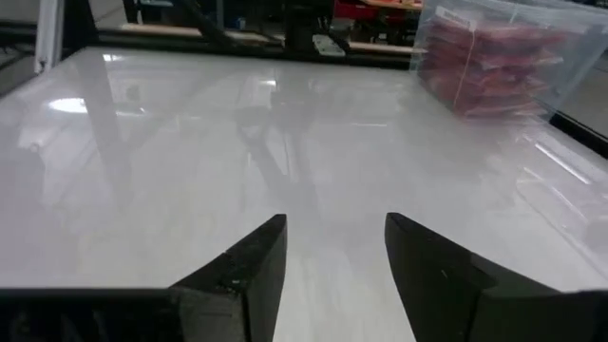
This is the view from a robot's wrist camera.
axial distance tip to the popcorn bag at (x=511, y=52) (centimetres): 31
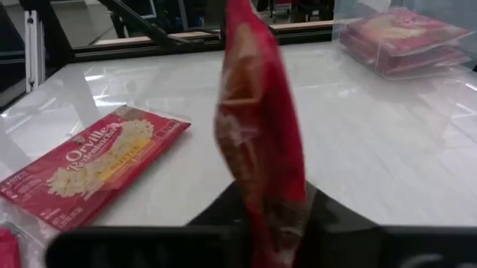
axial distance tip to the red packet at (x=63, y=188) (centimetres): 8
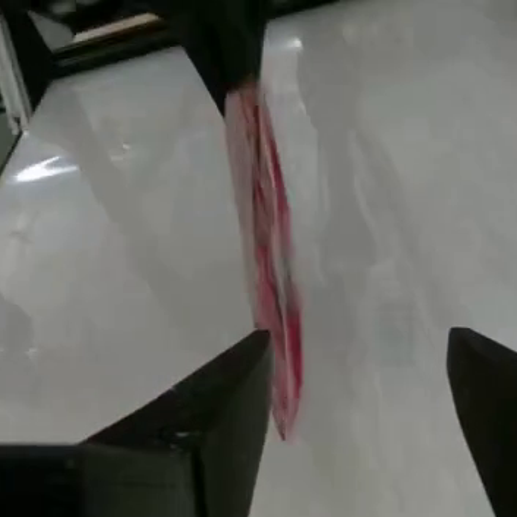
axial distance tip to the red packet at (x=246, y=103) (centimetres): 14
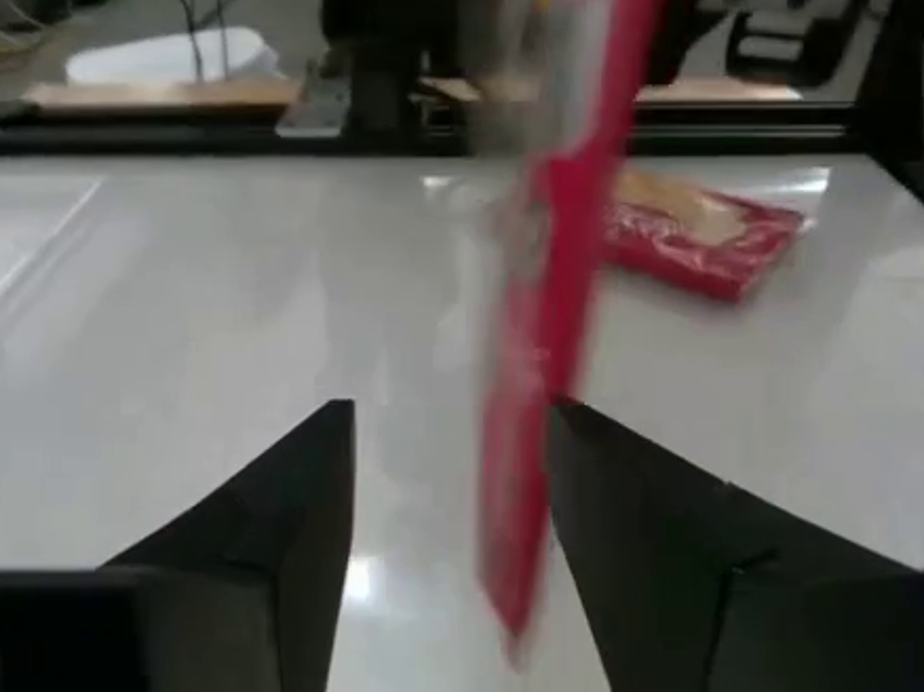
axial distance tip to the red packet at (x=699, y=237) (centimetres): 28
